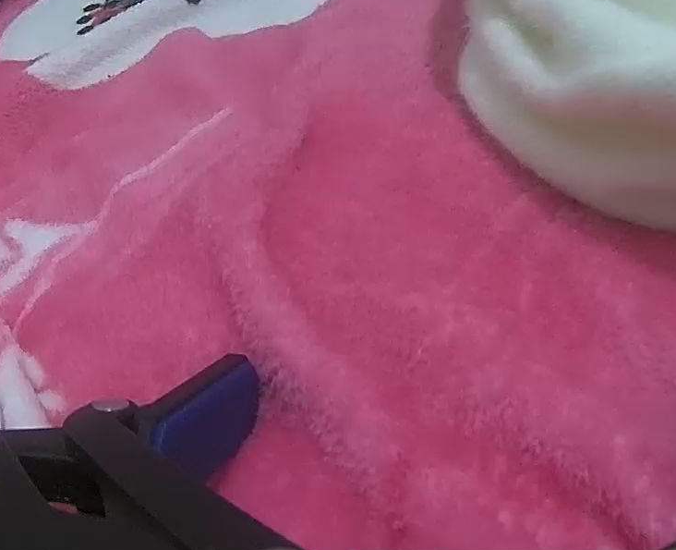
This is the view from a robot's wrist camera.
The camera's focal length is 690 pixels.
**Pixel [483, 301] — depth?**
6.3 inches.

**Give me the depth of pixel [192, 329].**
6.5 inches.

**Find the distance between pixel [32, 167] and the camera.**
9.7 inches.

